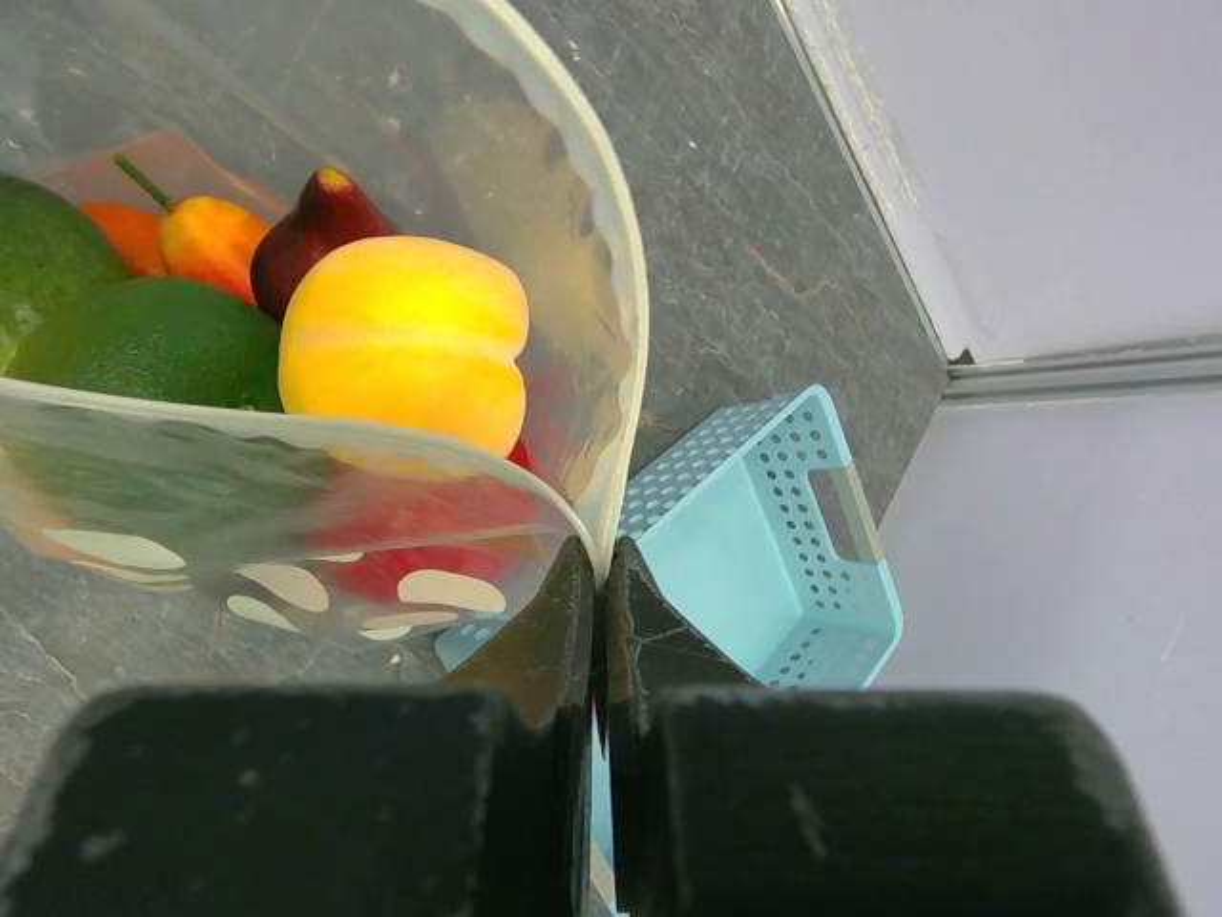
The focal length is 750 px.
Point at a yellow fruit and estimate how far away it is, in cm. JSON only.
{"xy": [405, 325], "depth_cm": 16.5}
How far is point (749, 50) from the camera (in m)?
0.564
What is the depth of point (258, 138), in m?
0.335
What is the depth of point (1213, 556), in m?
0.533
